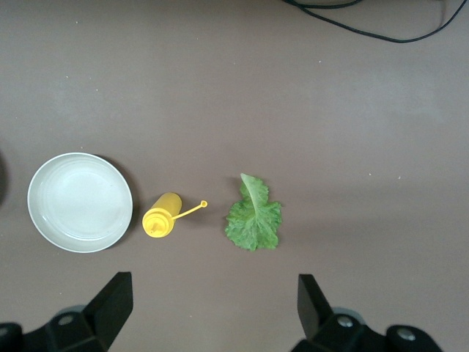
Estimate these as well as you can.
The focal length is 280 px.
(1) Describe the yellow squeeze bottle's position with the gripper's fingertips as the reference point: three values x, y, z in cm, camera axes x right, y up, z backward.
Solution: -10.6, -0.4, -26.2
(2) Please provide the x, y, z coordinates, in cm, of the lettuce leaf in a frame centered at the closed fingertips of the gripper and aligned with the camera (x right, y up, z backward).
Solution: 4.7, -2.2, -40.0
